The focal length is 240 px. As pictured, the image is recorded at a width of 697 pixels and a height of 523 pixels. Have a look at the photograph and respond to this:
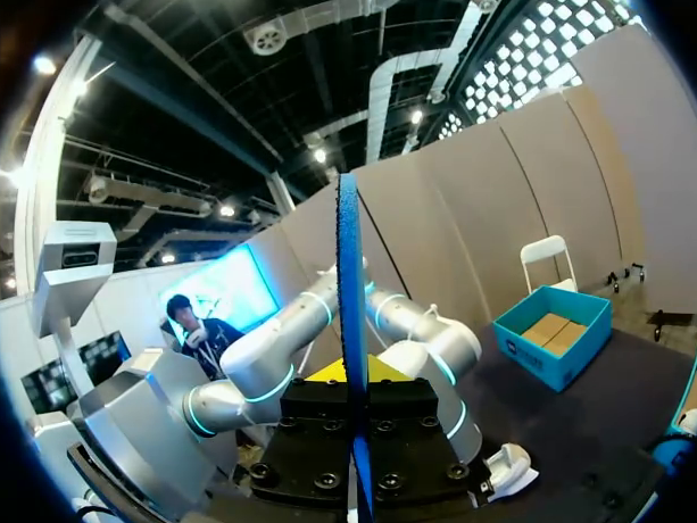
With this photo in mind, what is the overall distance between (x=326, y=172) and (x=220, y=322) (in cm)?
584.4

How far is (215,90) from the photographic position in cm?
280.6

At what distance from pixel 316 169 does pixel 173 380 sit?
6.756m

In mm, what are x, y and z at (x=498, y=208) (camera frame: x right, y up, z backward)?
(1258, 457, -1701)

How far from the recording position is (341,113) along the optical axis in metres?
4.820

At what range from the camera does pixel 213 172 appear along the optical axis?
184.35 inches

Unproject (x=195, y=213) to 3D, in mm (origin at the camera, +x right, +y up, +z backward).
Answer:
(-3894, 1239, -5085)

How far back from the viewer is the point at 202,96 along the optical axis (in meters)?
2.751

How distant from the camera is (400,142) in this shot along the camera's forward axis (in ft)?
20.155

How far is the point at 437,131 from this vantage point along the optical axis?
5659 millimetres

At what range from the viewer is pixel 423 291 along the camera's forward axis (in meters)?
1.778

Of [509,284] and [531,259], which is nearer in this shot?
[531,259]

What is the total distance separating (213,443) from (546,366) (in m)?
0.899

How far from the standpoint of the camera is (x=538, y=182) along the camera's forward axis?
148.7cm

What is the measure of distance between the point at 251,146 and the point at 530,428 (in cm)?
593.3

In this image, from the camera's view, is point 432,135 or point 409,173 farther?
point 432,135

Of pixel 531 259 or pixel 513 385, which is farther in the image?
pixel 531 259
